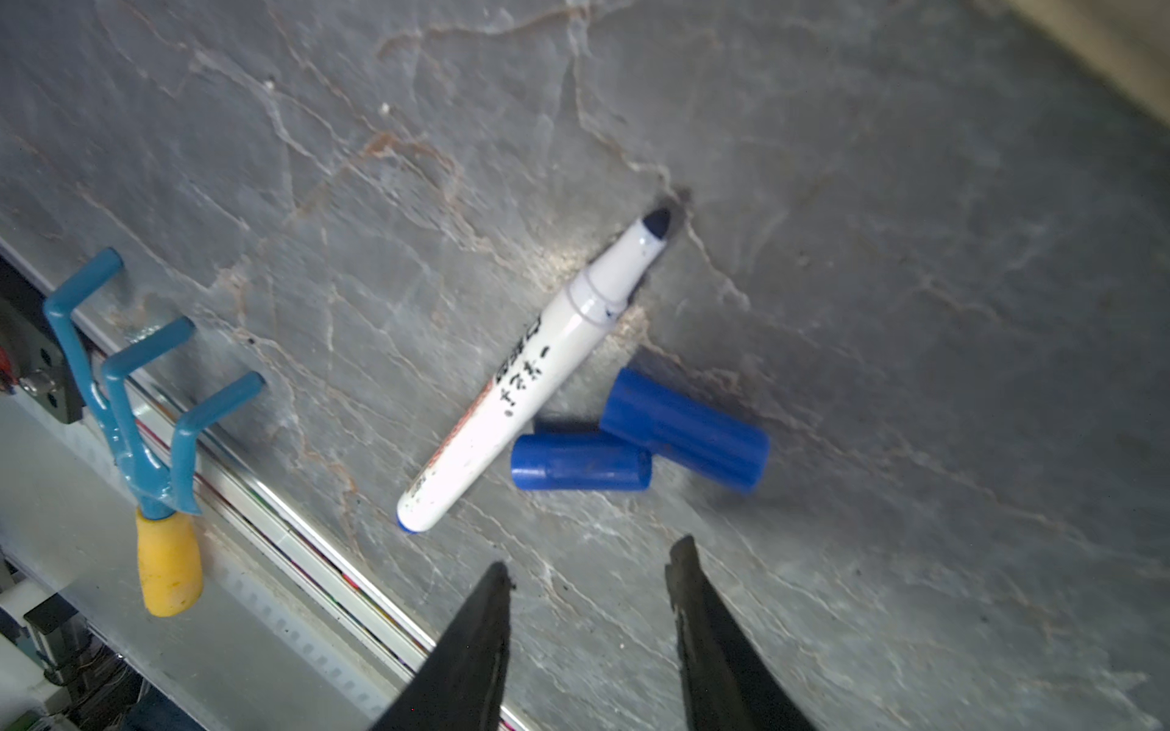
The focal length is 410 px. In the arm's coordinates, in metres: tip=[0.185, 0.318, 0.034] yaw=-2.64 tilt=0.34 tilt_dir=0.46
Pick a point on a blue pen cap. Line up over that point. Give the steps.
Blue pen cap: pixel (676, 427)
Spot straight below the gripper: (615, 505)
Offset right in the image ≈ 0.015 m
Offset up in the image ≈ 0.036 m
Image right, in the arm's axes = (cos(yaw), sin(yaw)) = (cos(-2.64), sin(-2.64)) = (-0.877, -0.481)
Image up, in the arm's axes = (-sin(yaw), cos(yaw)) = (0.481, -0.877)
Move = offset right × image right + offset up × image up = 0.015 × (-0.877, -0.481) + 0.036 × (0.481, -0.877) = (0.004, -0.039) m
Goal = tip + move = (0.185, 0.318) + (0.004, -0.039) = (0.189, 0.279) m
Length of the move = √(0.004² + (-0.039)²) = 0.039 m
Lined up before moving (within 0.02 m)? 0.039 ≥ 0.02, so no
